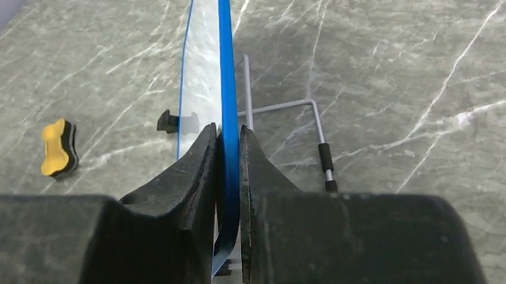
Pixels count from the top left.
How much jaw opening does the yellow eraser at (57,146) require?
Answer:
3.7 centimetres
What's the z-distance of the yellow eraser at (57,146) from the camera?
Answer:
42.3 centimetres
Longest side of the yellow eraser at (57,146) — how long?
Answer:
7.5 centimetres
